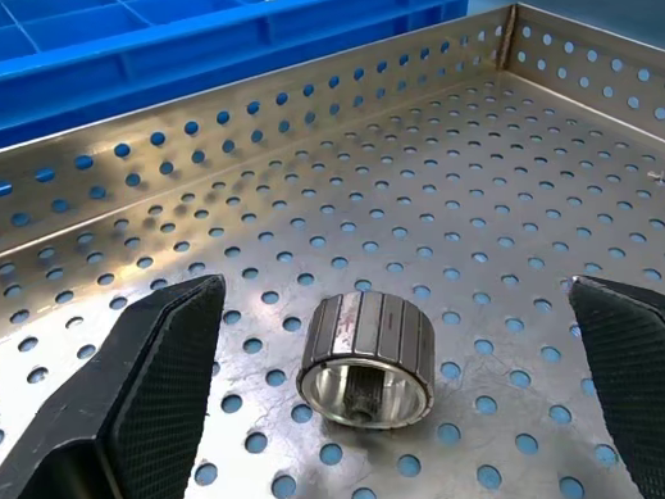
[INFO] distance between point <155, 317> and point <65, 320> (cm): 12.1
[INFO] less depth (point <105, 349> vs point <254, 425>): point <105, 349>
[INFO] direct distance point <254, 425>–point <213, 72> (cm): 16.7
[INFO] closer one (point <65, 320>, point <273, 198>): point <65, 320>
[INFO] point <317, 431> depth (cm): 14.2
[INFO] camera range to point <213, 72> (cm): 23.9
